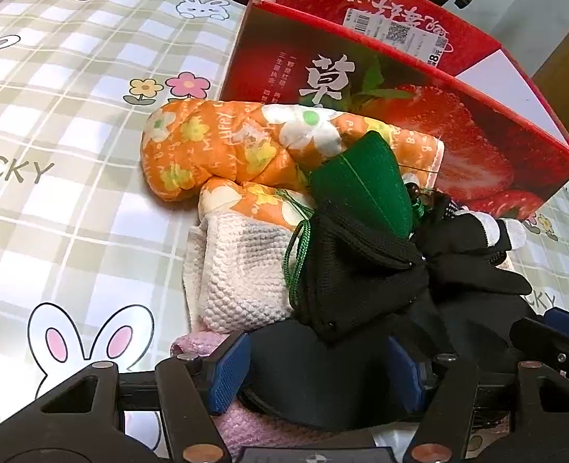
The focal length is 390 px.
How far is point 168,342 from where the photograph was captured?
20.0 centimetres

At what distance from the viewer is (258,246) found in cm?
21.2

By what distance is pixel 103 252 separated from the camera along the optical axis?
0.217 m

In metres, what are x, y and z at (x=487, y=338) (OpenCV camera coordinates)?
(0.116, 0.061, 0.196)

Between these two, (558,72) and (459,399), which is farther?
(558,72)

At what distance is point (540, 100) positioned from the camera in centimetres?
32.9

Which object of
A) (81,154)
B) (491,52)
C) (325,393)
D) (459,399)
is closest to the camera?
(459,399)

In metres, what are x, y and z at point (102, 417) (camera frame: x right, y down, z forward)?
(-0.039, 0.038, 0.068)

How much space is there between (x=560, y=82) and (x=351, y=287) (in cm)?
80.1

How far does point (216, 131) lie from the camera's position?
8.81 inches

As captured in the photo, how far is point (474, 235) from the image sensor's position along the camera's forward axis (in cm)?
22.6

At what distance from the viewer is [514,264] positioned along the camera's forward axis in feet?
1.124

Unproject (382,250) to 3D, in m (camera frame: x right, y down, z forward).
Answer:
(0.051, 0.010, 0.198)

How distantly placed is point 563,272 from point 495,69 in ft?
0.854

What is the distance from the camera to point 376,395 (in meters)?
0.154

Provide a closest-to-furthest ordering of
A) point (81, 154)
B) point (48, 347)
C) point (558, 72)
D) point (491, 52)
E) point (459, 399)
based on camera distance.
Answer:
point (459, 399)
point (48, 347)
point (81, 154)
point (491, 52)
point (558, 72)

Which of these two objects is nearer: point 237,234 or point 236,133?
point 237,234

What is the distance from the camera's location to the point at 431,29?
39.6 cm

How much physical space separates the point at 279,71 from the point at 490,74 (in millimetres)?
318

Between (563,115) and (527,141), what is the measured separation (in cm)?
64.4

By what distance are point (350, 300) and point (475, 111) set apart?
0.165 meters

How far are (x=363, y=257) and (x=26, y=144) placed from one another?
251mm

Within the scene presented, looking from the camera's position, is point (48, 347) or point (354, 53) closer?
point (48, 347)
